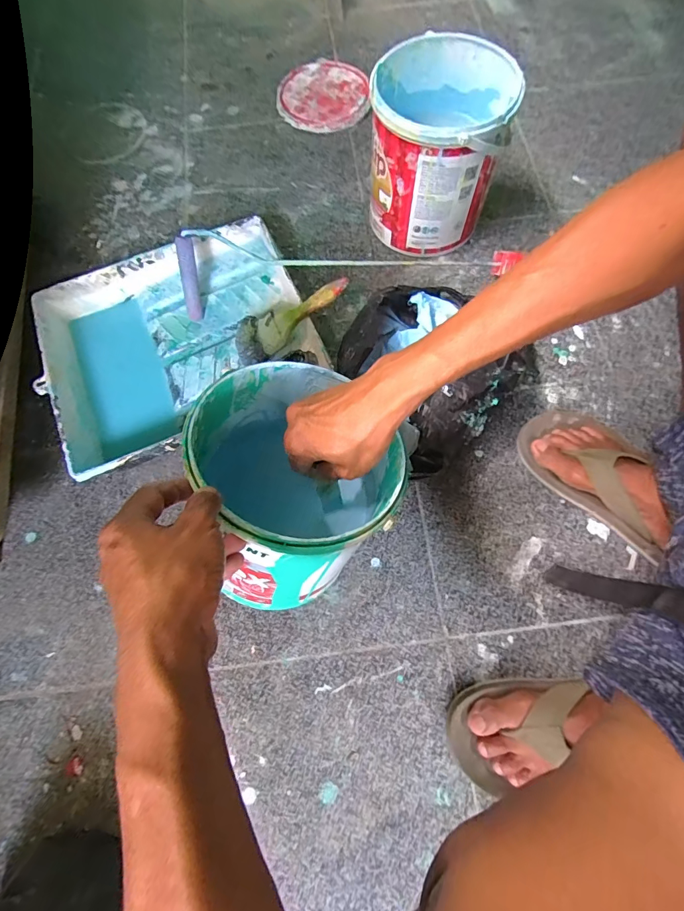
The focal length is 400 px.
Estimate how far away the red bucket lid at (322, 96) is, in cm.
75.8
